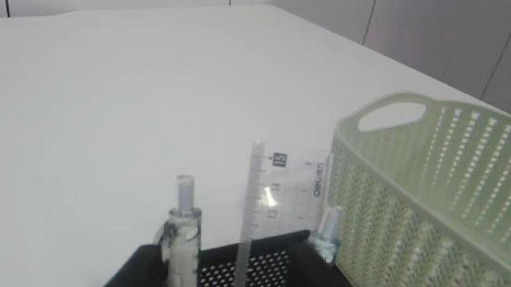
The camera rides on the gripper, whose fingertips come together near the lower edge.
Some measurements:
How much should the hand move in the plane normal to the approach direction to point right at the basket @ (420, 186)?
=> Right: 158 millimeters, down: 79 millimeters.
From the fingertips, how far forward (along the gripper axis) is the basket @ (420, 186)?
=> 231 millimeters.
